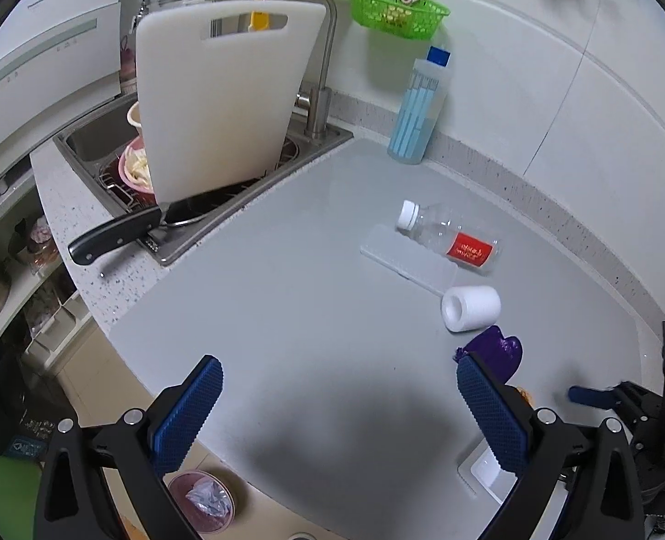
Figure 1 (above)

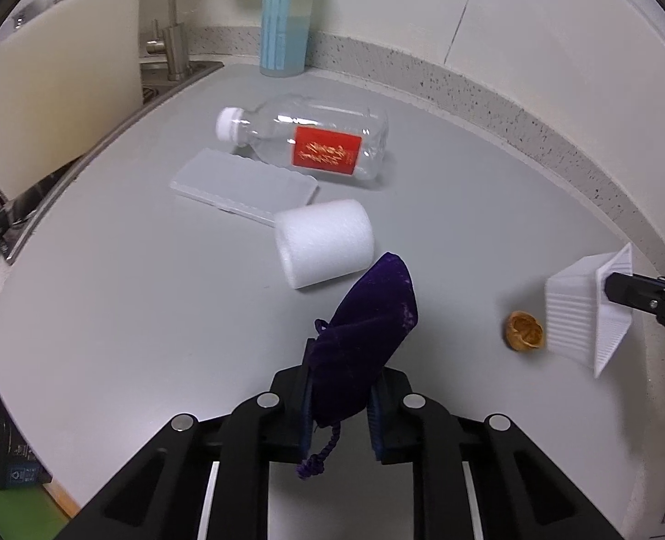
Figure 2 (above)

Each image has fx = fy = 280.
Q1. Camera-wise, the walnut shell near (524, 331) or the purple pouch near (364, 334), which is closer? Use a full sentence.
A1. Of the two, the walnut shell near (524, 331) and the purple pouch near (364, 334), the one nearest the camera is the purple pouch.

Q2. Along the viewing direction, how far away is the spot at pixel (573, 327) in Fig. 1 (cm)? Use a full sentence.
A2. As far as I can tell, the spot at pixel (573, 327) in Fig. 1 is 28.5 centimetres from the camera.

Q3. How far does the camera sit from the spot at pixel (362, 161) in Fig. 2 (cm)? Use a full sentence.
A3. The distance between the camera and the spot at pixel (362, 161) in Fig. 2 comes out to 18.7 centimetres.

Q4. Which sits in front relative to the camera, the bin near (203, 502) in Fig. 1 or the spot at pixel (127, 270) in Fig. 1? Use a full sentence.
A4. Looking at the bin near (203, 502) in Fig. 1 and the spot at pixel (127, 270) in Fig. 1, the camera sits closer to the spot at pixel (127, 270) in Fig. 1.

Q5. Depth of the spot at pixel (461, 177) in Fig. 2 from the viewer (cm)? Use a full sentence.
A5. The depth of the spot at pixel (461, 177) in Fig. 2 is 24.8 centimetres.

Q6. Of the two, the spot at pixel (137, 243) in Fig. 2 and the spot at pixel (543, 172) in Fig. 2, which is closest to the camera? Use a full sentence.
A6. The spot at pixel (137, 243) in Fig. 2 and the spot at pixel (543, 172) in Fig. 2 differ in depth, and the closer of them is the spot at pixel (137, 243) in Fig. 2.

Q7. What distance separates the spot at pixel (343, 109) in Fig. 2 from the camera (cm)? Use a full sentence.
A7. The distance between the camera and the spot at pixel (343, 109) in Fig. 2 comes out to 17.9 centimetres.

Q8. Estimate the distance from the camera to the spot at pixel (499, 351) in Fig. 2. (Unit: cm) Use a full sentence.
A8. The spot at pixel (499, 351) in Fig. 2 is at a depth of 16.3 centimetres.

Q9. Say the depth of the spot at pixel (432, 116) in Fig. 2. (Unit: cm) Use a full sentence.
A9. The spot at pixel (432, 116) in Fig. 2 has a depth from the camera of 30.5 centimetres.

